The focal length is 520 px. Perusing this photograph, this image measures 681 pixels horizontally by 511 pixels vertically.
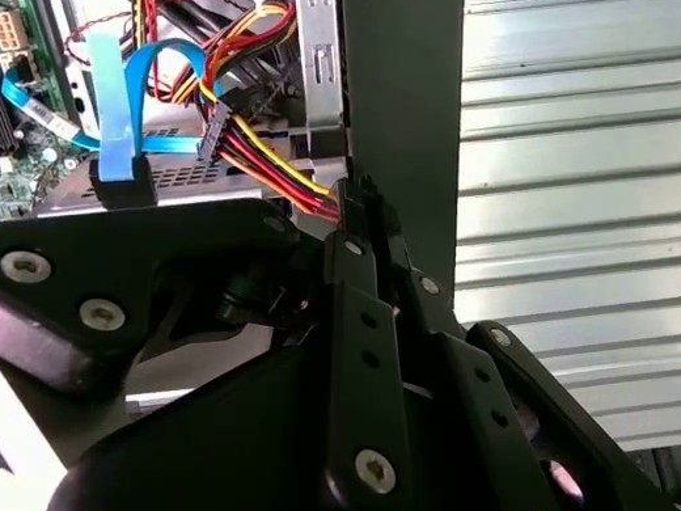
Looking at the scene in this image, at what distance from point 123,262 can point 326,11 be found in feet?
0.354

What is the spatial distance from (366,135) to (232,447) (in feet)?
0.400

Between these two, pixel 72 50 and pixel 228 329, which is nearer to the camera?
pixel 228 329

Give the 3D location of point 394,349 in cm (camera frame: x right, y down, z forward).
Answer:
(0.9, 1.6, 9.1)

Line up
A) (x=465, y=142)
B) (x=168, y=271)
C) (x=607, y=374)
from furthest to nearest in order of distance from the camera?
(x=607, y=374) → (x=465, y=142) → (x=168, y=271)

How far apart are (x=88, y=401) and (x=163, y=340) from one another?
0.027 metres

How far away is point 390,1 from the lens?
15.0 cm

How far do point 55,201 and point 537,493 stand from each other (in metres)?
0.210

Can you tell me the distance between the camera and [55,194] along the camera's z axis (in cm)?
21.9

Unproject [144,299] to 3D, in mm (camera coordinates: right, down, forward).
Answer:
(-29, 7, 76)

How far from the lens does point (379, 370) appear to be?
8.4cm

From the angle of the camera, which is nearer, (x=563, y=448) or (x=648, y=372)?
(x=563, y=448)

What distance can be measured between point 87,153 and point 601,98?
13.37 inches

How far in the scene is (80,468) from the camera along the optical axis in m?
0.057

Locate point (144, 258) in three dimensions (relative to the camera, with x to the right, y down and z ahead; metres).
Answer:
(-0.032, 0.001, 0.083)

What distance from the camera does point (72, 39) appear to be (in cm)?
29.1

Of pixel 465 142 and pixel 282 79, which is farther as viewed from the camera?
pixel 465 142

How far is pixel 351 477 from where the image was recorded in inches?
2.46

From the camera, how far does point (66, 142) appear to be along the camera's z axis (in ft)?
1.019

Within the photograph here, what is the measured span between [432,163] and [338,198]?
4.1cm

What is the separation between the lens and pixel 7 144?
300 millimetres

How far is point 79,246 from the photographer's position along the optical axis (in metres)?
0.078

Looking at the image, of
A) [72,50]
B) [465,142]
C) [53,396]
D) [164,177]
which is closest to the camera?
[53,396]
